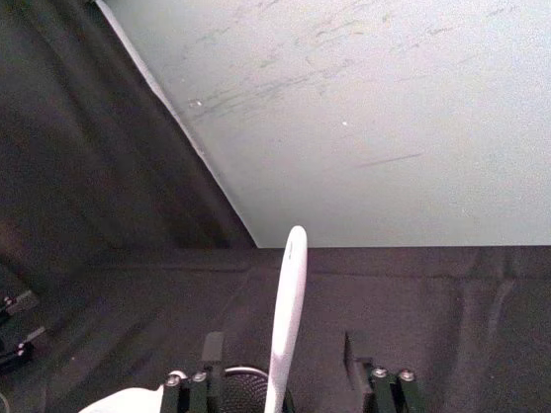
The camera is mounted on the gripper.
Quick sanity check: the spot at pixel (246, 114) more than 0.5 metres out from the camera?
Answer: Yes.
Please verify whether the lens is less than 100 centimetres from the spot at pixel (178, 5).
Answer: Yes.
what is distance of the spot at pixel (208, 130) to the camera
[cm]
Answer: The spot at pixel (208, 130) sits about 91.7 centimetres away.
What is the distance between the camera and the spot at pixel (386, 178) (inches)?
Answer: Close to 29.0 inches.
